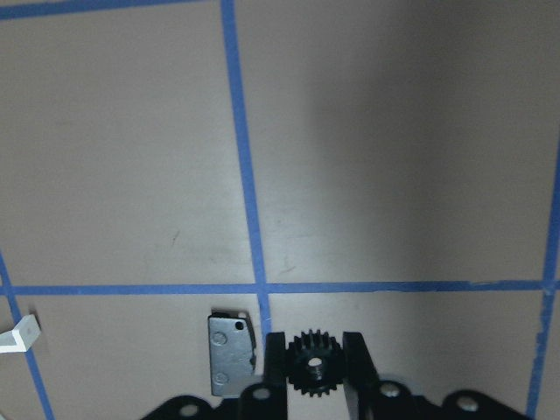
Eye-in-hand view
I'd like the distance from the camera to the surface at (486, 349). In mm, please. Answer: That's 379mm.
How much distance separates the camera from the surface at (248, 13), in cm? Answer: It's roughly 29.6cm from the lens.
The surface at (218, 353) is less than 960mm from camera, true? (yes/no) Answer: Yes.
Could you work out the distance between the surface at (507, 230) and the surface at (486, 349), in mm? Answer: They're about 120mm apart.
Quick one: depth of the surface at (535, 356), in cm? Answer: Roughly 37.9cm.
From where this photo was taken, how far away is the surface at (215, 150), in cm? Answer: It's 33.5cm away.
